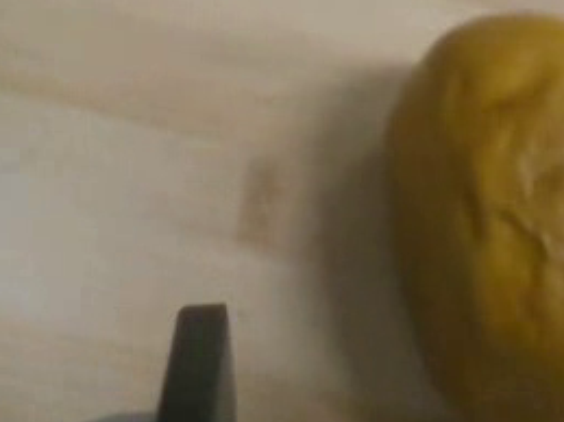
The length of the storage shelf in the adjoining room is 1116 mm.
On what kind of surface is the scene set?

A pale wooden surface

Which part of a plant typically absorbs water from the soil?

The roots typically absorb water from the soil.

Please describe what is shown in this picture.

The picture shows a close view of a rounded, wrinkled, yellowish-brown object resting on a pale wooden surface, with a dark, narrow object visible at the lower edge.

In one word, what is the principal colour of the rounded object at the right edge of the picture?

Yellow

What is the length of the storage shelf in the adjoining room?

The storage shelf is 1116 mm long.

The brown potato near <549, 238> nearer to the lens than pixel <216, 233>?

Yes

